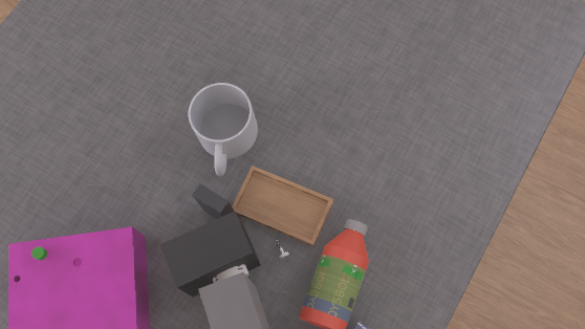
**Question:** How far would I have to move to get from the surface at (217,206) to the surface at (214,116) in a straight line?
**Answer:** Approx. 18.3cm.

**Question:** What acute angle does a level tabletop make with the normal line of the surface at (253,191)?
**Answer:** Approx. 89°.

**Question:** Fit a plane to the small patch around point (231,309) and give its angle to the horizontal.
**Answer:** Approx. 0°.

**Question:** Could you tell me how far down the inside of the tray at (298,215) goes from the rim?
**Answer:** Approx. 0.9cm.

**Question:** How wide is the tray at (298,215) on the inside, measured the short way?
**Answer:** Approx. 5.8cm.

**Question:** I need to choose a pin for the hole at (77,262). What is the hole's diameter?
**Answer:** Approx. 1.1cm.

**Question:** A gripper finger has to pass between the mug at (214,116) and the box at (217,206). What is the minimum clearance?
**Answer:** Approx. 2.9cm.

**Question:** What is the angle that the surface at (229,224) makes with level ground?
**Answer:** Approx. 0°.

